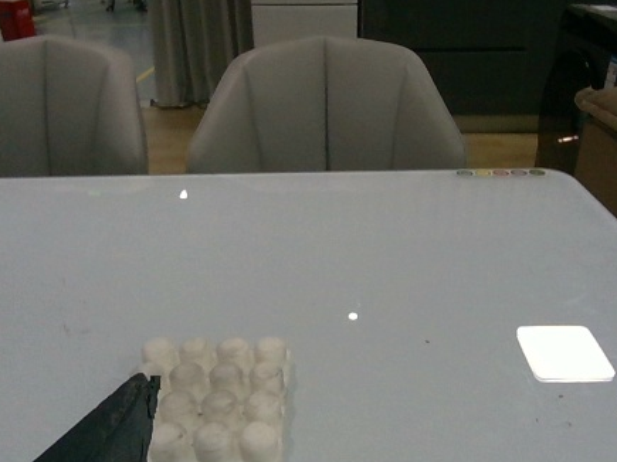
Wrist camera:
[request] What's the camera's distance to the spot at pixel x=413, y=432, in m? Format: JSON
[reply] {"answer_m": 0.431}
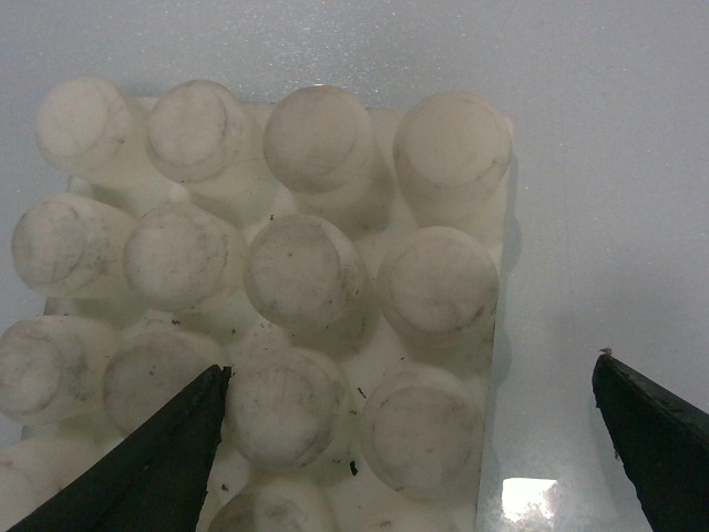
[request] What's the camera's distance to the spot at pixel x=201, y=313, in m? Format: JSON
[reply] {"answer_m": 0.116}
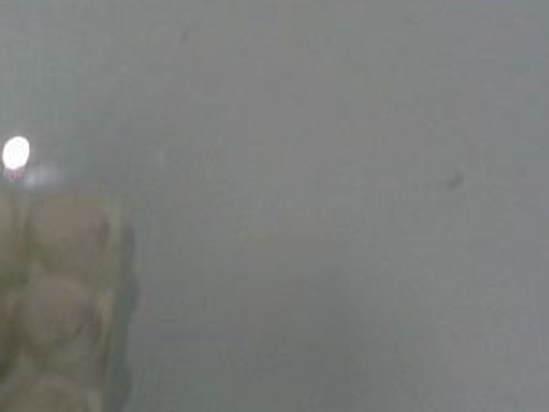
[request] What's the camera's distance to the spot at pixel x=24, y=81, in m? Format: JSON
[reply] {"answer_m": 0.303}
